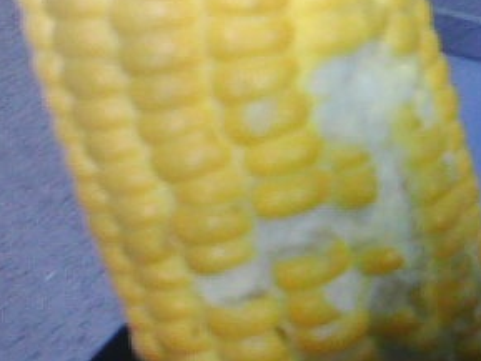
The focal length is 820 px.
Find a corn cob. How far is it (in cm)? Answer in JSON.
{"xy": [242, 67], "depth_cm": 8.2}
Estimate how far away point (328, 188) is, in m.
0.09
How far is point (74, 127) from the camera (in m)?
0.09
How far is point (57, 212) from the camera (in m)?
0.48
